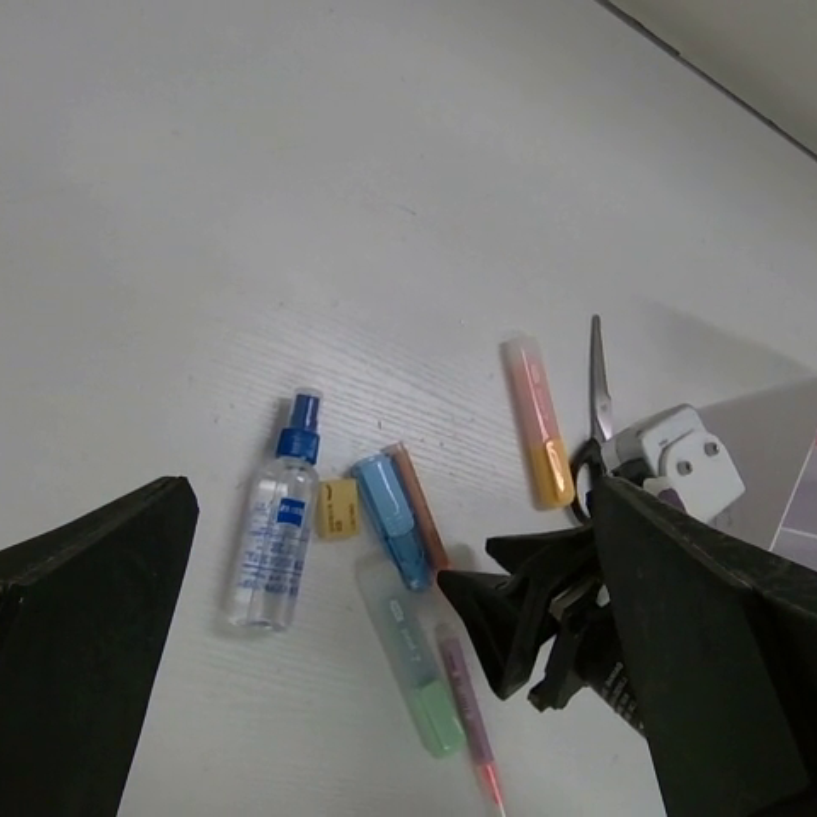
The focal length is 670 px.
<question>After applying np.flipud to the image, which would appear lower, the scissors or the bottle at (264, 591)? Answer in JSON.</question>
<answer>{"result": "the scissors"}</answer>
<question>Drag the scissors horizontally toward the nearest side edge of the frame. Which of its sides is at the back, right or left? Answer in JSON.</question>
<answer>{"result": "left"}</answer>
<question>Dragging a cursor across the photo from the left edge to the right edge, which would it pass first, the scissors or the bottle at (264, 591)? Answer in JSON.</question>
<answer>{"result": "the bottle"}</answer>
